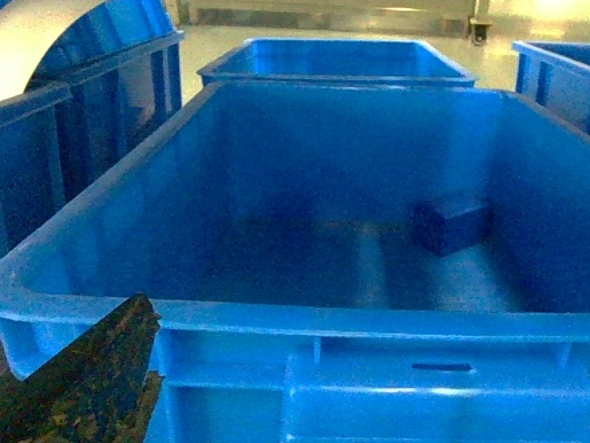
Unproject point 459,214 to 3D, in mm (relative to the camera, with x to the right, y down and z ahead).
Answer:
(164, -7, 527)

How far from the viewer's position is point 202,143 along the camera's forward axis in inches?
18.62

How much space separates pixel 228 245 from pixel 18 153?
0.207 m

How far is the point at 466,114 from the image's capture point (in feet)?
1.815

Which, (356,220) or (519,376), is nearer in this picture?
(519,376)

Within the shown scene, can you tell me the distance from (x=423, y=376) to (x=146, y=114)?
2.450 ft

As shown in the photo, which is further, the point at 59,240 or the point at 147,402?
the point at 59,240

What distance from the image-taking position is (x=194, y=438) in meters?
0.209

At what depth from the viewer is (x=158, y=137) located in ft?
1.237

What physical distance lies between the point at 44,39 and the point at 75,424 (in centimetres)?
51.2

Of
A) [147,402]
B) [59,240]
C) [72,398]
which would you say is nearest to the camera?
[72,398]

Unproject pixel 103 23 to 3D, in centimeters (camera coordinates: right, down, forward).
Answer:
(-23.7, -24.7, 68.3)

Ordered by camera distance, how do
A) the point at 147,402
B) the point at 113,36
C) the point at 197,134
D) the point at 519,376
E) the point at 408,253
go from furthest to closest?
the point at 113,36
the point at 408,253
the point at 197,134
the point at 519,376
the point at 147,402

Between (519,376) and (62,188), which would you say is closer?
(519,376)

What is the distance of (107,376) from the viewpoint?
87mm

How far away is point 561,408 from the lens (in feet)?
0.565

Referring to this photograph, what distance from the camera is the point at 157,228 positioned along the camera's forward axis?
13.92 inches

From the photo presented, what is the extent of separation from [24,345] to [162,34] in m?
0.773

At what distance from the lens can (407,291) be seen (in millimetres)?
491

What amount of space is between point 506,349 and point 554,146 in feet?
0.982

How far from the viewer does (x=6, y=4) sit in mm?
579

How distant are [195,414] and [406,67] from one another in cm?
86.4

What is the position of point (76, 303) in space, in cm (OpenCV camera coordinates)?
(-7.1, 2.7, 18.5)
